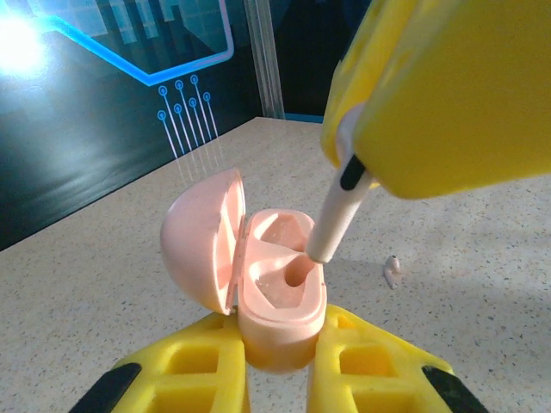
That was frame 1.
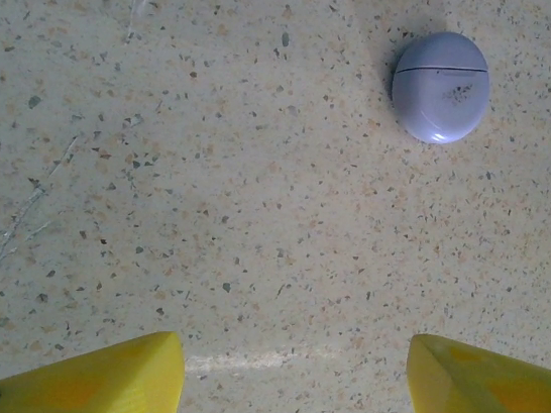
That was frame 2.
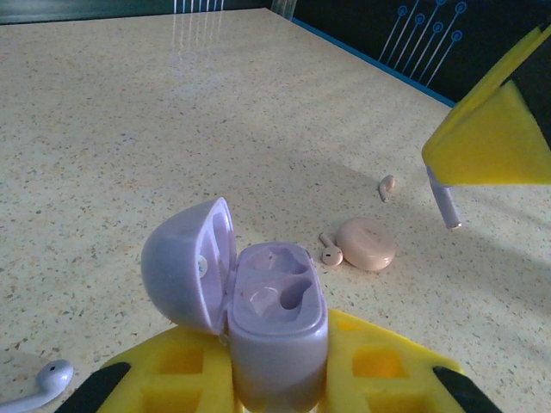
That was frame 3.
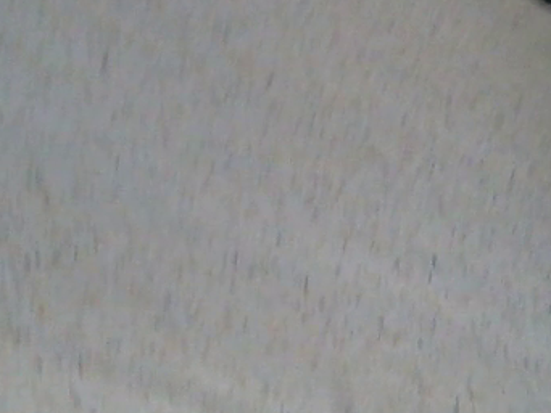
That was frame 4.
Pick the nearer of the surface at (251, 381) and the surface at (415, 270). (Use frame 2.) the surface at (251, 381)
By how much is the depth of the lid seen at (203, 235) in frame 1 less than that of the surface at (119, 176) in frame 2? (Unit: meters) 0.077 meters
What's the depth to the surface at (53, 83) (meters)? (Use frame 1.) about 0.469 meters
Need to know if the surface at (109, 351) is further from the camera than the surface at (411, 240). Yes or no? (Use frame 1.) no
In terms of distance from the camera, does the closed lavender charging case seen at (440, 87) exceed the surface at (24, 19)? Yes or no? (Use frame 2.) yes
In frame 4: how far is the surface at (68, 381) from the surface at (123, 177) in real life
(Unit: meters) about 0.101 meters
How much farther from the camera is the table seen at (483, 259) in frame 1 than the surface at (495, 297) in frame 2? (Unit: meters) 0.084 meters
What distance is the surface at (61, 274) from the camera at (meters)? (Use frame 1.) about 0.394 meters
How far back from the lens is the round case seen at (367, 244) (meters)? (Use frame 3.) about 0.265 meters
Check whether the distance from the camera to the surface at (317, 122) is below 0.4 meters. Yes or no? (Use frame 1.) no
